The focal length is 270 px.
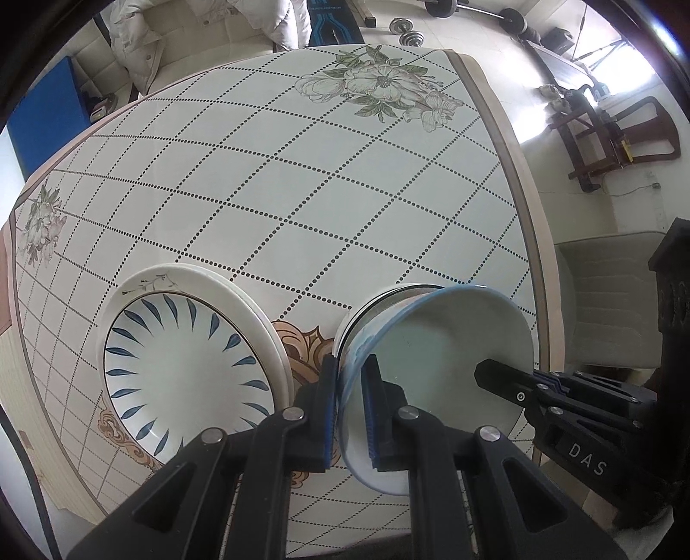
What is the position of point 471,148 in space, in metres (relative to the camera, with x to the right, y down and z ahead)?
(0.140, -0.163, 0.242)

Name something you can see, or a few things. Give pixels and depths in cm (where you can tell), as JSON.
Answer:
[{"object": "blue-leaf plate", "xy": [186, 366], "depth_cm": 19.6}, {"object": "wooden chair", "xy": [621, 133]}, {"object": "round table", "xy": [345, 194], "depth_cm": 22.8}]

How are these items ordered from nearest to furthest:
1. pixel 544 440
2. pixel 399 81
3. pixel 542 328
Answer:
pixel 544 440 → pixel 399 81 → pixel 542 328

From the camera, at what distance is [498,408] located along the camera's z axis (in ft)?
0.43

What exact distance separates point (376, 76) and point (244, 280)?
26.7cm

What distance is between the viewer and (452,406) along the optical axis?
15.1 centimetres

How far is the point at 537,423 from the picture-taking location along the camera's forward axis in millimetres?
85

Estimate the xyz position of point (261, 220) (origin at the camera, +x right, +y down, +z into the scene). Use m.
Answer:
(-0.076, -0.064, 0.220)

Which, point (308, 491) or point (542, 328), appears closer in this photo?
point (308, 491)

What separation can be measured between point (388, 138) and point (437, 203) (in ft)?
0.27

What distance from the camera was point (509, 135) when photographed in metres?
0.25

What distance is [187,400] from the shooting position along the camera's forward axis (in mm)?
197

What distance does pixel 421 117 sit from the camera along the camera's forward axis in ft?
0.77

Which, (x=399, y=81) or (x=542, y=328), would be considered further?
(x=542, y=328)

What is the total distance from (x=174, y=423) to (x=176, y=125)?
31.1 cm

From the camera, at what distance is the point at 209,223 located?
0.701 ft

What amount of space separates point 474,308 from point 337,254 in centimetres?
13.3

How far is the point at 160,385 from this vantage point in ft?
0.63
